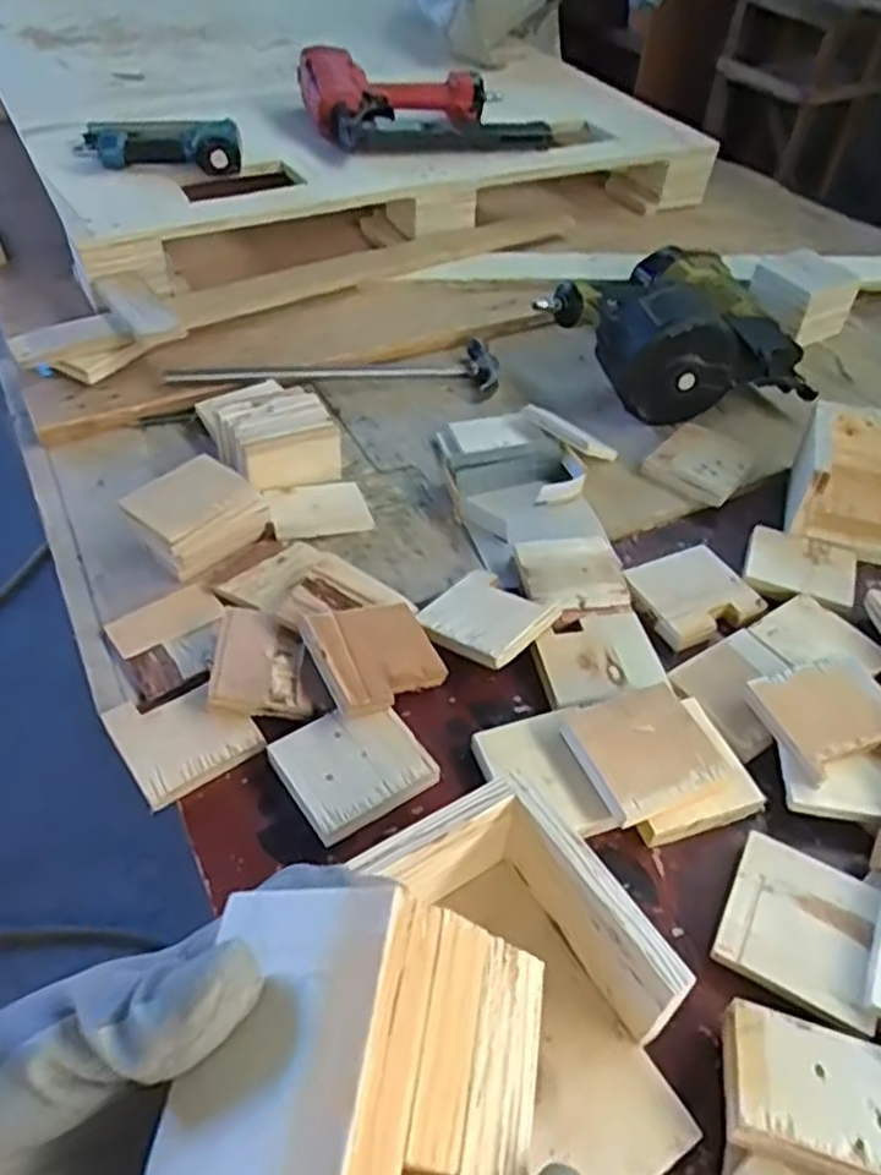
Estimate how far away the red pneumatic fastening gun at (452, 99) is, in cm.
116.3
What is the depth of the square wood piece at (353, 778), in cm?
56.8
